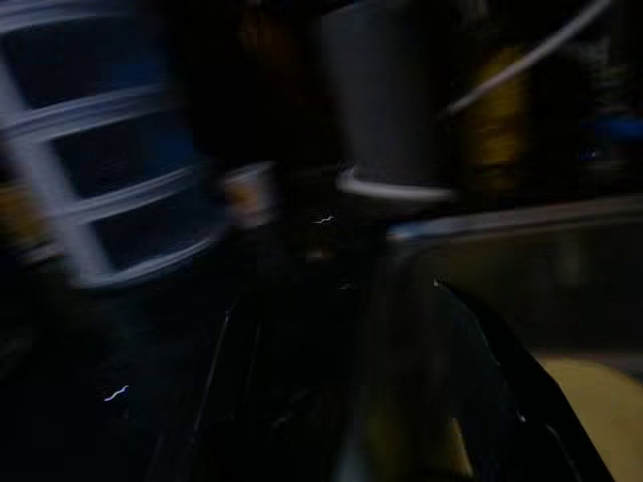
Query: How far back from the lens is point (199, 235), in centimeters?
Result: 58.6 centimeters
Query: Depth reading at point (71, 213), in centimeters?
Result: 49.5 centimeters
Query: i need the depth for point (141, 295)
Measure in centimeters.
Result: 47.3 centimeters
